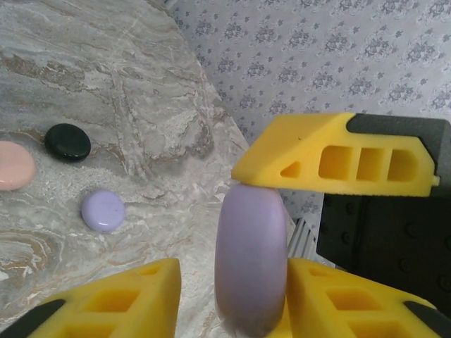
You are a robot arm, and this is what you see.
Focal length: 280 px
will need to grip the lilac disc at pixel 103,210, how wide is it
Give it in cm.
4.8
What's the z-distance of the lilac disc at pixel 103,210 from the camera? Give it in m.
0.315
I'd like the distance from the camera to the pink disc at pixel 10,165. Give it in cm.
25.9
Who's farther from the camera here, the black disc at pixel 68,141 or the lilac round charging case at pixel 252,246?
black disc
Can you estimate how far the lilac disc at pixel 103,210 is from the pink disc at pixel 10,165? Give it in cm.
9.8
